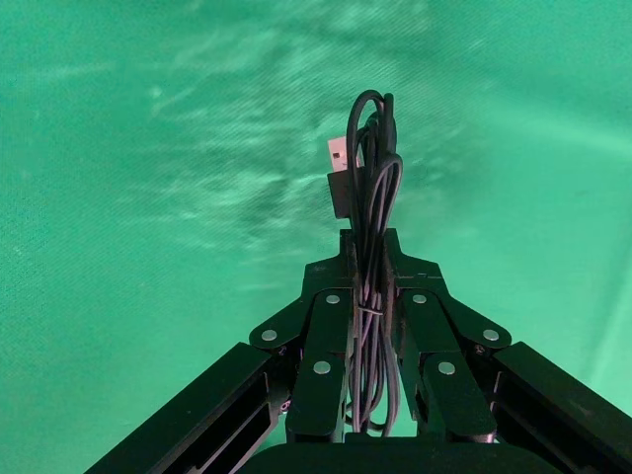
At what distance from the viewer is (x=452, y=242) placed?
20.6cm

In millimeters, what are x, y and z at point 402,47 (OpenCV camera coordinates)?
(37, -81, 183)

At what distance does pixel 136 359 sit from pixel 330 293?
13.2cm

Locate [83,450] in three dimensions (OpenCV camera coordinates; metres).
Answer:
(-0.113, 0.104, 0.215)

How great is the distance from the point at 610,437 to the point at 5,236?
21.8 centimetres

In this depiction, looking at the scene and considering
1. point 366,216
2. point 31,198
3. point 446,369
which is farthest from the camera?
point 31,198

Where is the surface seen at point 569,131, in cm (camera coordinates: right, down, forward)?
(12.2, -5.1, 19.9)

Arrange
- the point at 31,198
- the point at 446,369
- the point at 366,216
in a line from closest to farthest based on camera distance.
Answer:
the point at 446,369 < the point at 366,216 < the point at 31,198

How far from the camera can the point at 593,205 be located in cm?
21.0

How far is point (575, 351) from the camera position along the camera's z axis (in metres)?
0.229

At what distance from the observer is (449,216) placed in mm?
203

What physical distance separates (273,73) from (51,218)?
0.111m

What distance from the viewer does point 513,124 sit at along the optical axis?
0.641ft

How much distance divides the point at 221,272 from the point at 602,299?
201 mm

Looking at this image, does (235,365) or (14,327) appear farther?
(14,327)

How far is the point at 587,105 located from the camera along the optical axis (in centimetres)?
19.7

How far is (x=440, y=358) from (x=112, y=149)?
0.515 ft

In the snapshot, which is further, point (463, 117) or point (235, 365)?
point (463, 117)

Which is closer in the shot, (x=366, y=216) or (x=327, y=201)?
(x=366, y=216)

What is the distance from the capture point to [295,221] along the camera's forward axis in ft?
0.647

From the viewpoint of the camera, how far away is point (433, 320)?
10.2cm

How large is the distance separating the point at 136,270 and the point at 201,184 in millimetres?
49

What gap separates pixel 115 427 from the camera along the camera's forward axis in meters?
0.213
